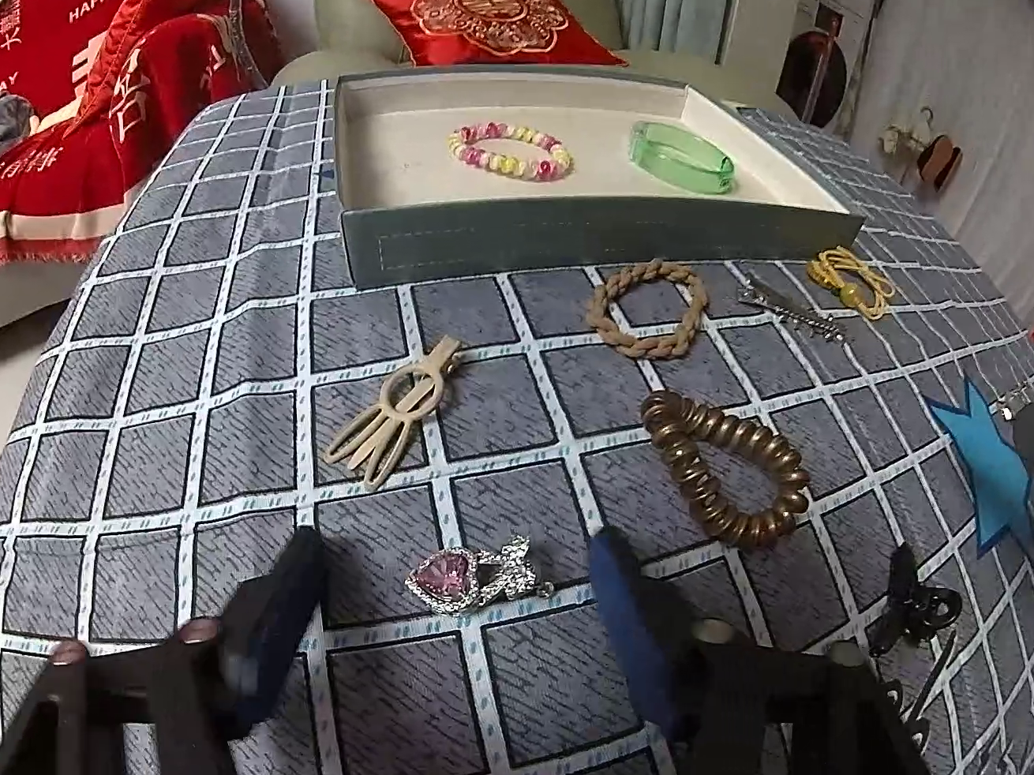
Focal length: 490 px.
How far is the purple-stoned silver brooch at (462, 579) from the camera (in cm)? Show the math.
Actual span ≈ 3.1 cm
Edges: (410, 590), (532, 565)
Apparent span = √((532 - 410)² + (590 - 565)²) = 125 px
Depth = focal length · actual span / apparent span = 490 · 3.1 / 125 = 12.2 cm
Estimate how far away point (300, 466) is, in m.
0.139
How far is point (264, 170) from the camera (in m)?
0.254
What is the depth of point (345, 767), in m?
0.090
